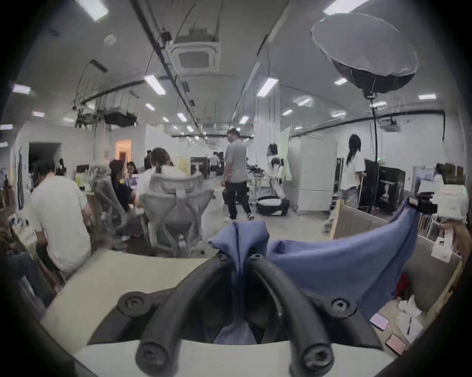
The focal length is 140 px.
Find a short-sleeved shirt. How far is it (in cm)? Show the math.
Position in the image: (235, 155)
Endpoints: (235, 140), (236, 182)
Span in pixels = sqrt((236 - 235)^2 + (182 - 140)^2) = 42 px
Real span ≈ 68.0 cm
Depth = focal length * real span / span in pixels = 140 * 68.0 / 42 = 226.7 cm
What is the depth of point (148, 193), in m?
0.725
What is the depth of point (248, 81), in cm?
401.6
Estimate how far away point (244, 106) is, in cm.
604.1
